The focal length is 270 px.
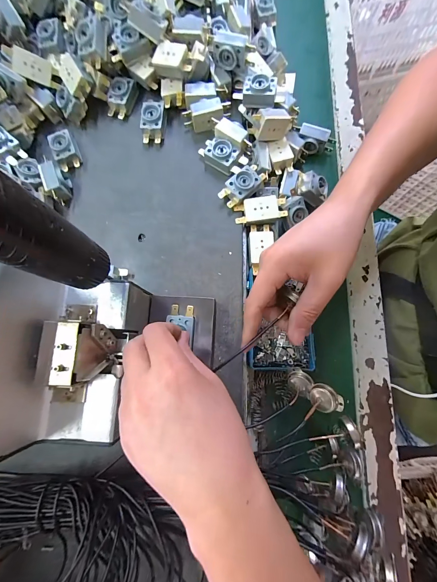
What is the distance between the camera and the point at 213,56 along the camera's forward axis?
0.321 meters

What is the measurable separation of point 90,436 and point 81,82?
1.339 feet

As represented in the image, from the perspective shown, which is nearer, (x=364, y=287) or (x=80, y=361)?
(x=80, y=361)

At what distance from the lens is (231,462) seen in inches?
6.26

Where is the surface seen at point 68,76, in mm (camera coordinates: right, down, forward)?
(-178, -255, 315)

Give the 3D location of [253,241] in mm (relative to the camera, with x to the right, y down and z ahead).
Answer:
(40, -56, 301)

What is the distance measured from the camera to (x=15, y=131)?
31.4 centimetres

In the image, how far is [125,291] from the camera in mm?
222

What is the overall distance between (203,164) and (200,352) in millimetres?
227

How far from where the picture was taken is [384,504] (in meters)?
0.278

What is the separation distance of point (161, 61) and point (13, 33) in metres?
0.182

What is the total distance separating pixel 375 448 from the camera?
29.0 centimetres

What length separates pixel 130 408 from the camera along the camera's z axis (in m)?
0.170

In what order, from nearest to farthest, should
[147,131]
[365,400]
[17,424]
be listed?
1. [17,424]
2. [365,400]
3. [147,131]

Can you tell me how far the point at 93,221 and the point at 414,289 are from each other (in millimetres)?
400

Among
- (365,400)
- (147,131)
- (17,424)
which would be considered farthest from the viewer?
(147,131)

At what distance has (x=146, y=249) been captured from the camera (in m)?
0.313

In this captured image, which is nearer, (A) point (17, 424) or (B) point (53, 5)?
(A) point (17, 424)

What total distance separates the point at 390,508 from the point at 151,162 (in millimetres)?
473

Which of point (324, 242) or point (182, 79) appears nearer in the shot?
point (324, 242)

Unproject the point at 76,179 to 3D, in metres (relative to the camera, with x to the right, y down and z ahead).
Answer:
(-0.178, -0.139, 0.332)

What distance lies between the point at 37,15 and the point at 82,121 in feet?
0.493

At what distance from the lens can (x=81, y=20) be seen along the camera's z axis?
0.967 feet
